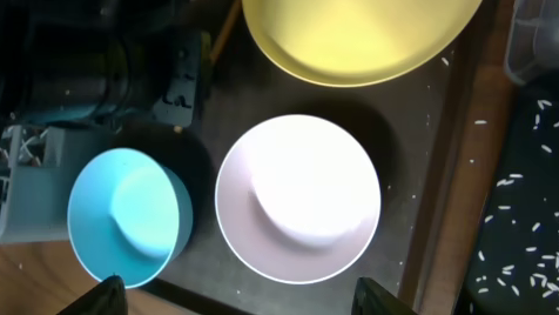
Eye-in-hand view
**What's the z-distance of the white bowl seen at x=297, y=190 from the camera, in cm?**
about 30.8 cm

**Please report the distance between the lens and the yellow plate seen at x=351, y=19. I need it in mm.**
about 305 mm

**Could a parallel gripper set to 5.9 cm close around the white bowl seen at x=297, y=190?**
no

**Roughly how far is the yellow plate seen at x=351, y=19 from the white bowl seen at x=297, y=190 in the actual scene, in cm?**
about 14.4 cm

